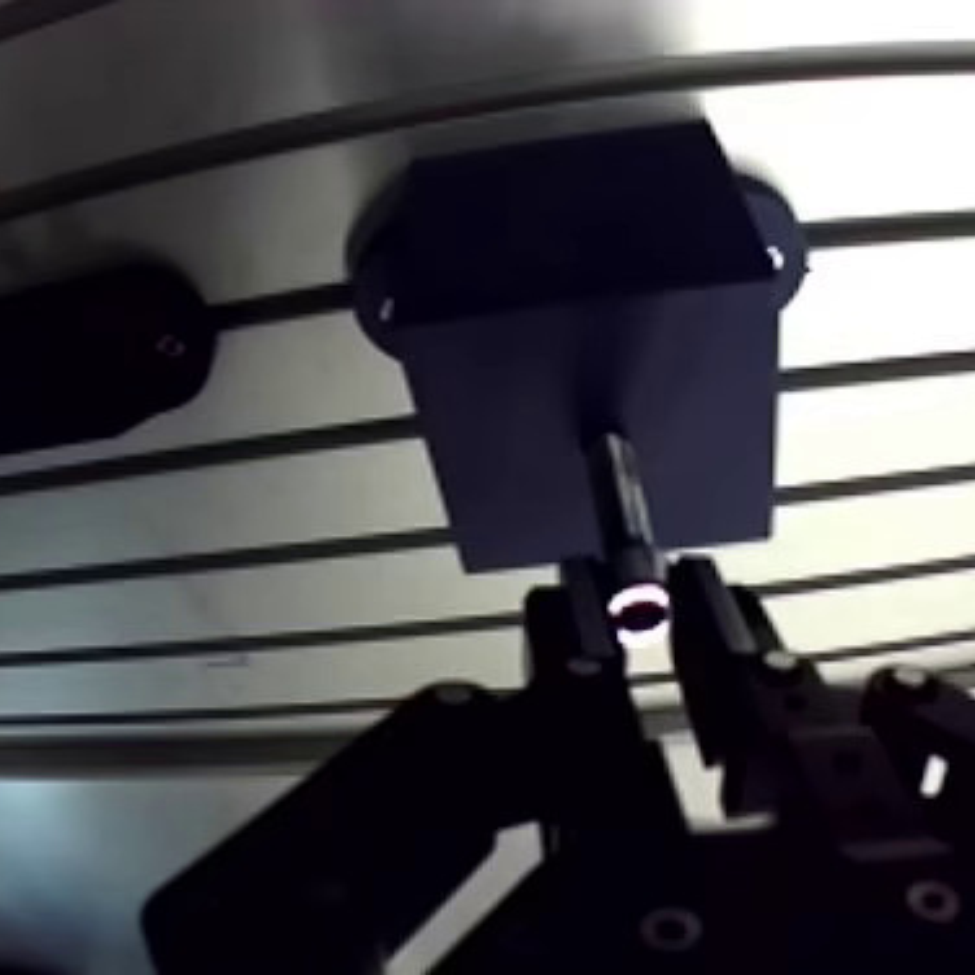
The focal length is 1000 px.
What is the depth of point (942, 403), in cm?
28.6
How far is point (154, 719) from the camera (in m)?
0.43
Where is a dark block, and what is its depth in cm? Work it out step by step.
Location: (574, 283)
Edge pixels: (402, 369), (776, 324)
Apparent size = √((776 - 402)² + (369 - 324)²) = 377 px
True size ≈ 7.3 cm
Depth = focal length × true size / apparent size = 1000 × 7.3 / 377 = 19.4 cm
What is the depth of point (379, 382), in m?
0.29
